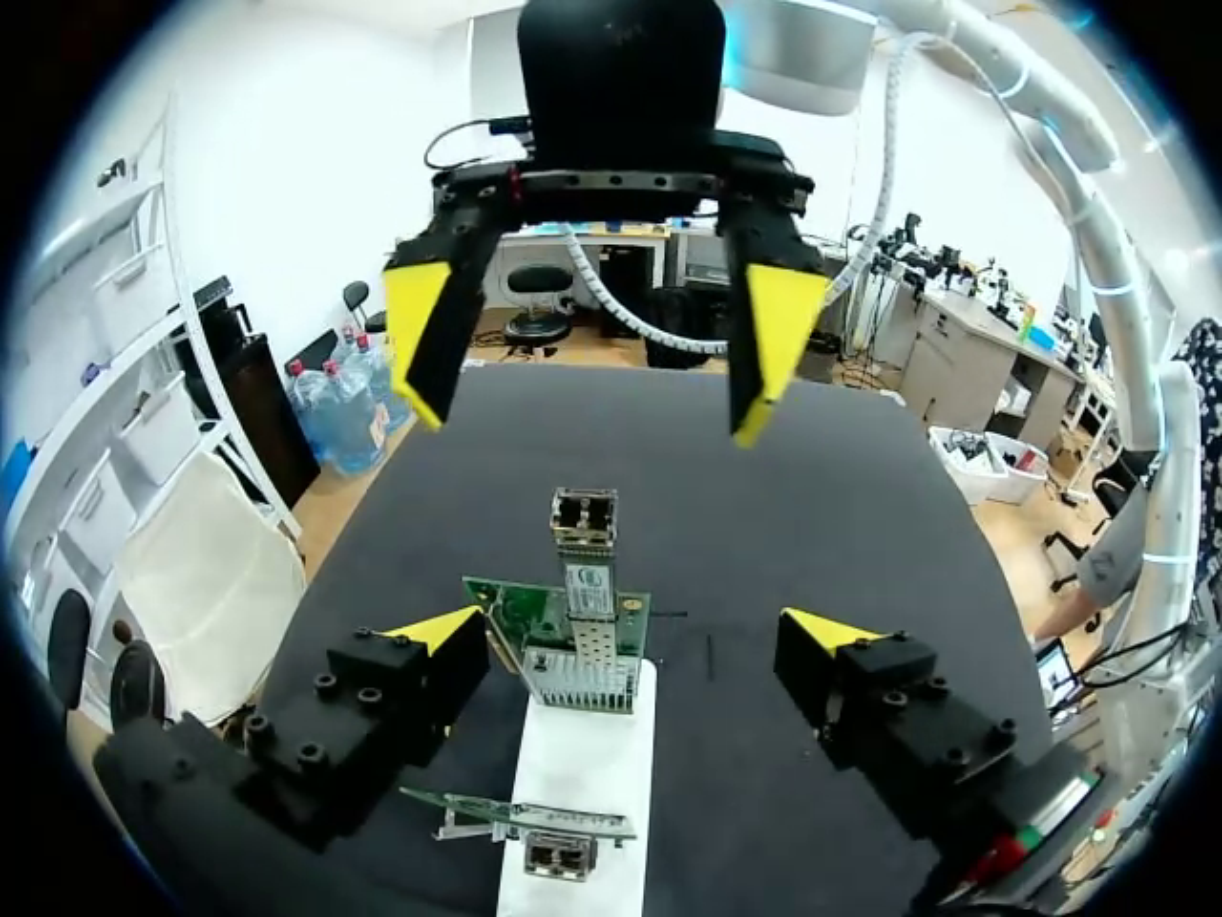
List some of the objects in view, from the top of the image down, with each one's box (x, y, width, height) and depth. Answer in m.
black office chair: [504, 266, 69, 91], 2.054 m
black office chair: [342, 281, 46, 53], 1.672 m
clear water bottle: [344, 332, 67, 102], 1.458 m
clear water bottle: [288, 359, 40, 103], 1.309 m
clear water bottle: [323, 361, 63, 115], 1.396 m
white plastic bin: [928, 426, 78, 80], 1.300 m
green circuit board: [464, 577, 187, 90], 0.142 m

